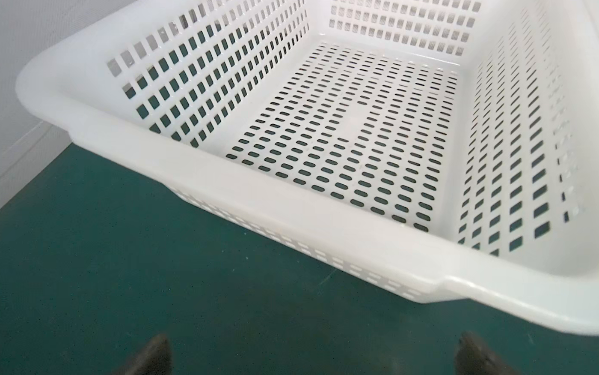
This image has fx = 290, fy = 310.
<question>Tell me the distance from the viewpoint to the spot at pixel (504, 177). [centimetres] Number only.</question>
<answer>15.9</answer>
<question>Could you figure out which of the spot at pixel (517, 273) and the spot at pixel (486, 193) is farther away?</question>
<answer>spot at pixel (486, 193)</answer>
<question>In this picture, how far from the camera is the spot at pixel (384, 24)? [centimetres] Number only.</question>
<answer>33.1</answer>
<question>Not the pixel distance, the real one: how far is the spot at pixel (517, 273) from the spot at pixel (65, 360)? [centimetres] Number only.</question>
<answer>21.2</answer>
<question>what depth is the spot at pixel (285, 223) at
[centimetres] Number only.</question>
<answer>8.9</answer>
